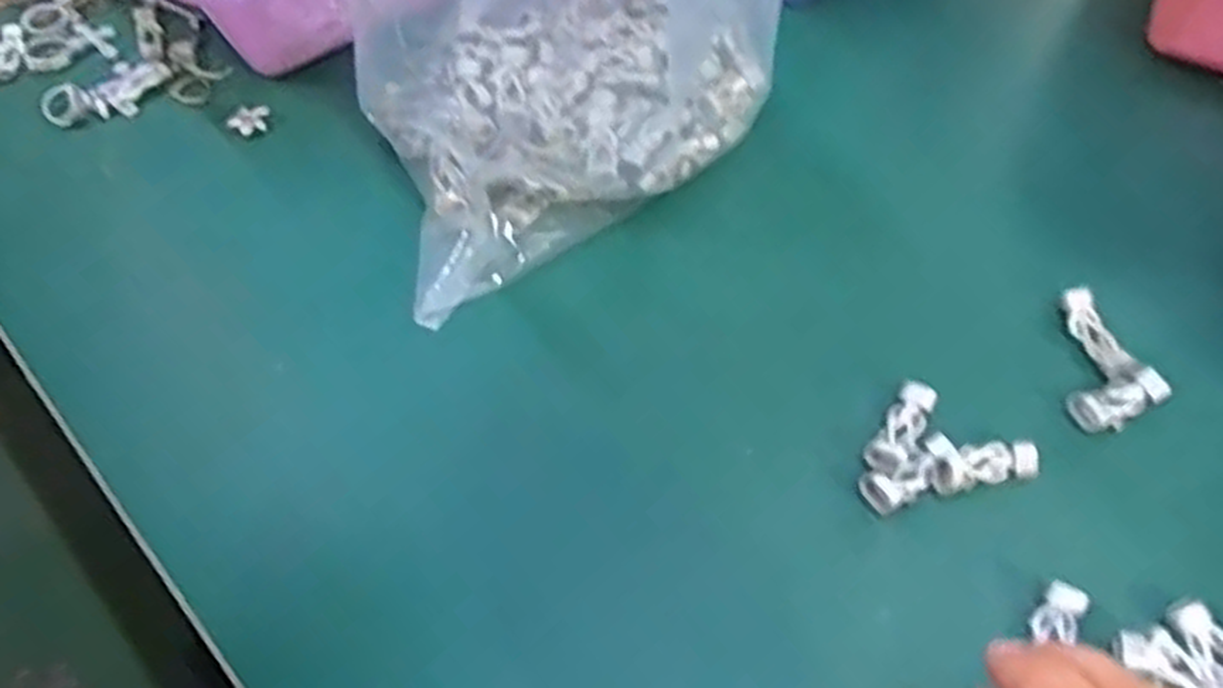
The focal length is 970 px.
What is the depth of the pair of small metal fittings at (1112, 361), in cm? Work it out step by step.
Endpoints: (1063, 291), (1159, 404)
Physical span ≈ 6.5 cm
Span in pixels = sqrt((1159 - 1063)^2 + (404 - 291)^2) = 148 px
Depth = focal length * physical span / span in pixels = 970 * 6.5 / 148 = 42.6 cm
